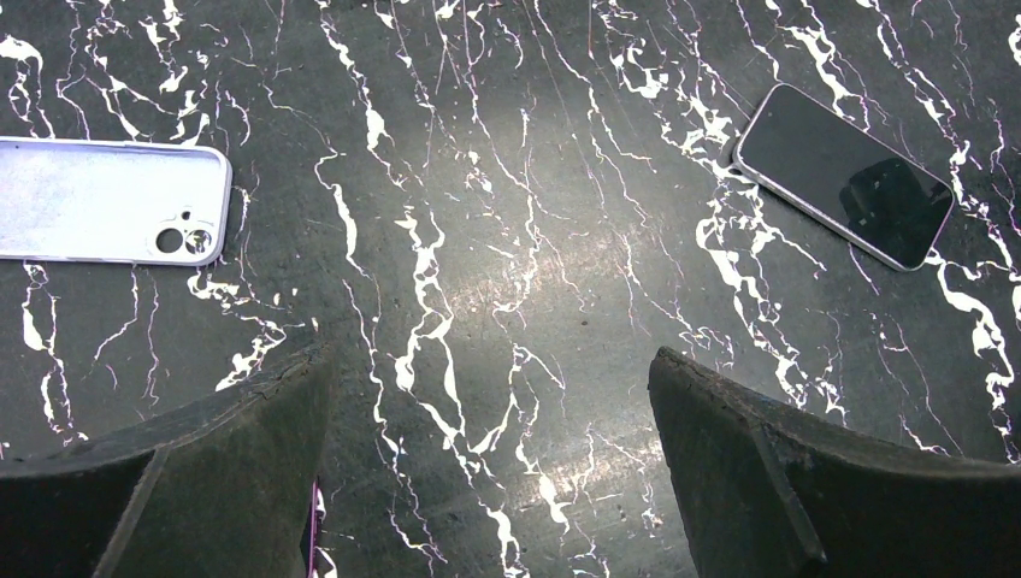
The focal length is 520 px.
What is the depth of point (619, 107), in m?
0.35
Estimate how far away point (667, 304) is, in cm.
33.5
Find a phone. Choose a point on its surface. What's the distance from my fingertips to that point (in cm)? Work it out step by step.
Where the fingertips would meet: pixel (492, 356), depth: about 14.9 cm
Phone: pixel (806, 153), depth: about 34.8 cm
Forward = object depth - fingertip depth = 34.8 - 14.9 = 19.9 cm
Right of the fingertips: about 20.8 cm
Down from the fingertips: about -11.3 cm
Straight-line distance = sqrt(forward^2 + right^2 + down^2) = sqrt(19.9^2 + 20.8^2 + (-11.3)^2) = 30.9 cm
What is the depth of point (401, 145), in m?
0.34
